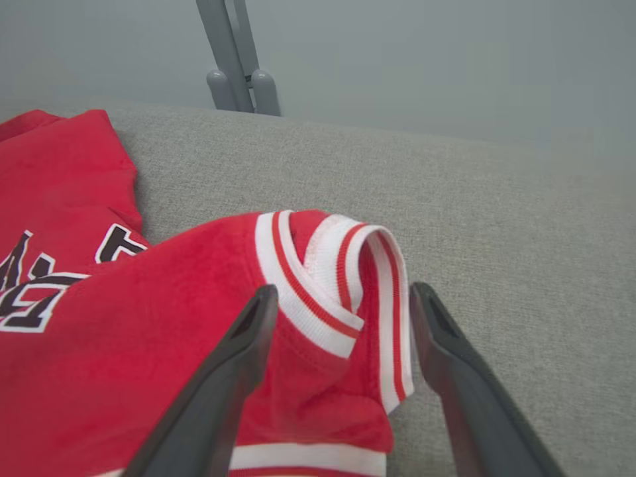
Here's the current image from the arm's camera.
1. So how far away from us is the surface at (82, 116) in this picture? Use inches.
9.5
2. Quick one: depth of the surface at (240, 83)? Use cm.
57.2
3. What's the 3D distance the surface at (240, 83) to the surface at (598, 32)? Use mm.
525
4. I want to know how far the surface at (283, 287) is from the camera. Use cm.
11.1
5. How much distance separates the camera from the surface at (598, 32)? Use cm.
37.1
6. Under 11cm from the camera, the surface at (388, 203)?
No
